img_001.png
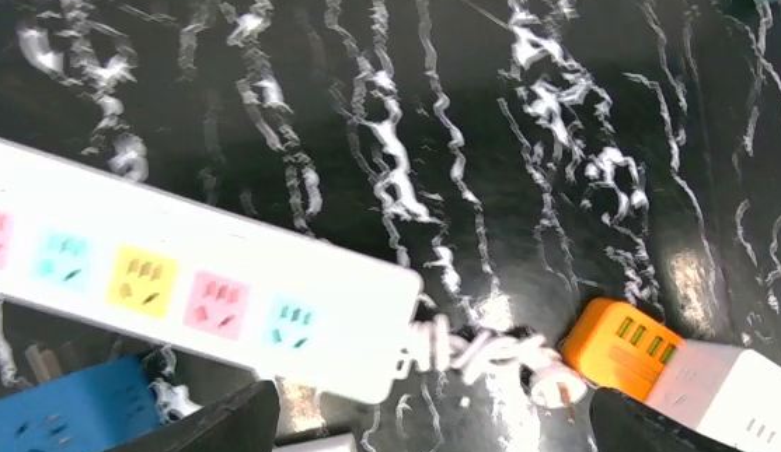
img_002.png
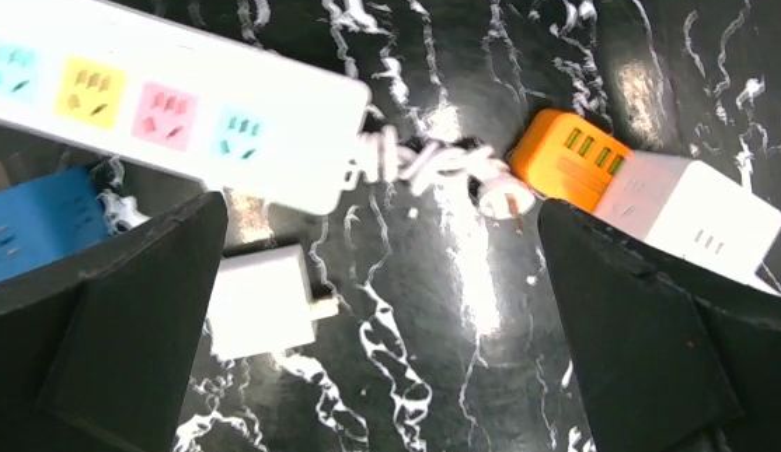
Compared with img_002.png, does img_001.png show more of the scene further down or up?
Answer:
Up
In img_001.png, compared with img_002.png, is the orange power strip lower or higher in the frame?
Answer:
Lower
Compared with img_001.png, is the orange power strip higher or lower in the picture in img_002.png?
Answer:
Higher
